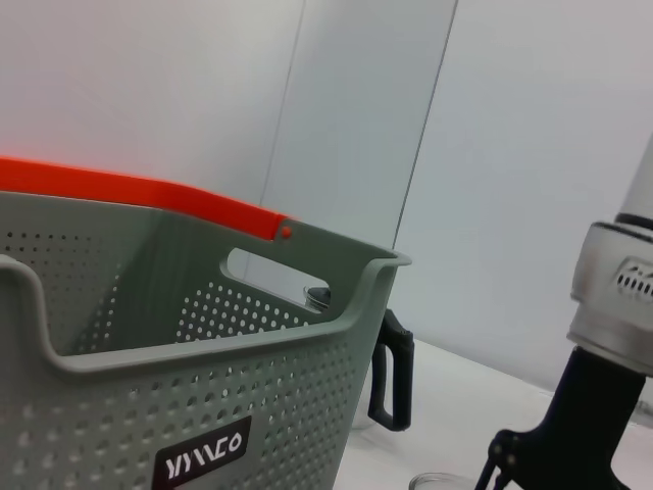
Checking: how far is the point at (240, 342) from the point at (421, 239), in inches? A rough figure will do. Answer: 30
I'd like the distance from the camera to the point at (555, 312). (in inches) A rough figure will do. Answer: 36
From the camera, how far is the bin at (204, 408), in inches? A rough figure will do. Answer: 11
